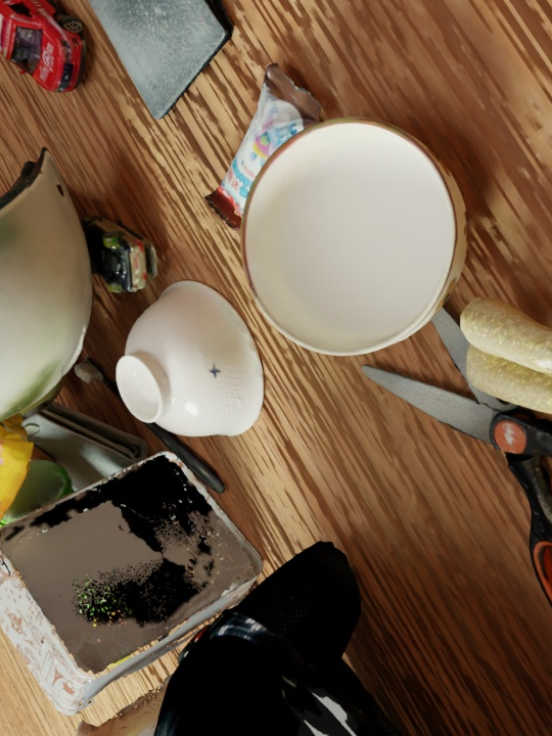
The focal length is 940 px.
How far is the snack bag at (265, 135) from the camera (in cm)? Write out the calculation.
Endpoints: (301, 87), (208, 205)
Physical size ≈ 8.7 cm
Size in the image = sqrt((301 - 208)^2 + (205 - 87)^2) = 150 px
Distance from the camera = focal length * physical size / size in the image = 940 * 8.7 / 150 = 54.5 cm
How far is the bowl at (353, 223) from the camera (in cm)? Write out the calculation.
Endpoints: (353, 119), (353, 355)
Physical size ≈ 11.8 cm
Size in the image = 355 - 119 = 236 px
Distance from the camera = focal length * physical size / size in the image = 940 * 11.8 / 236 = 47.0 cm
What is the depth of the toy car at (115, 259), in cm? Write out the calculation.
Endpoints: (113, 221), (113, 292)
Physical size ≈ 5.2 cm
Size in the image = 292 - 221 = 71 px
Distance from the camera = focal length * physical size / size in the image = 940 * 5.2 / 71 = 68.8 cm
